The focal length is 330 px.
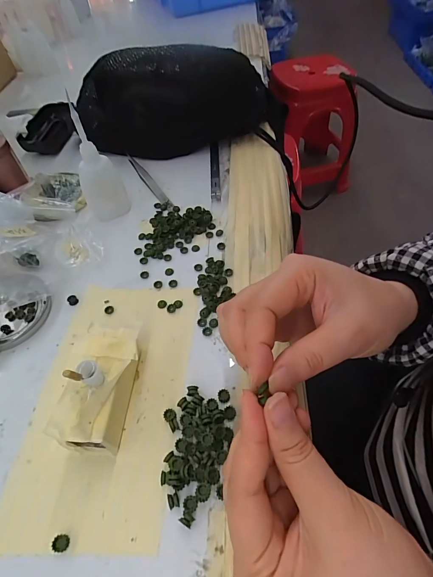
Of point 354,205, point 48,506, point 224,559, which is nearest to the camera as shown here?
point 224,559

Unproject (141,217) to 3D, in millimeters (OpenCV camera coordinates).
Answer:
(-84, -80, 370)

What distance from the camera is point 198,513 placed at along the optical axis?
20.2 cm

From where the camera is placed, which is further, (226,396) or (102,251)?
(102,251)

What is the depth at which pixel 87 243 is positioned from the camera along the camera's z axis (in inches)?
13.34

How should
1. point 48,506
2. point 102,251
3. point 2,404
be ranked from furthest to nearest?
1. point 102,251
2. point 2,404
3. point 48,506

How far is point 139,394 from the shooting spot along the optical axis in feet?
0.82

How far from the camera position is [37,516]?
0.678 feet

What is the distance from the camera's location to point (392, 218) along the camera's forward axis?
184.5 cm

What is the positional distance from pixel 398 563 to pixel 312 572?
0.115ft

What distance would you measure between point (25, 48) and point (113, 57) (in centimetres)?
44.3

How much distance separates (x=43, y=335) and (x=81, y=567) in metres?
0.17

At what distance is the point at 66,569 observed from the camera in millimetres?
190

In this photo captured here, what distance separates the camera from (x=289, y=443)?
0.15 m

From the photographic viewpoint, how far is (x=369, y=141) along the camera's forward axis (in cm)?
152.1

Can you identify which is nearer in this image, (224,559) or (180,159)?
(224,559)

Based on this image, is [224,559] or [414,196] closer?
[224,559]

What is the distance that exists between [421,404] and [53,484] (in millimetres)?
297

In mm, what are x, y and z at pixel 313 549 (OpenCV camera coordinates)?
(41, 109, 138)

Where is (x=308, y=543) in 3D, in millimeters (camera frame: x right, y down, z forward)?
(39, 108, 140)

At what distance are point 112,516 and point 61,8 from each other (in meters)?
1.03

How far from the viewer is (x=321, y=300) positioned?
7.54 inches

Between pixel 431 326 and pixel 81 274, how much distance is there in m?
0.30
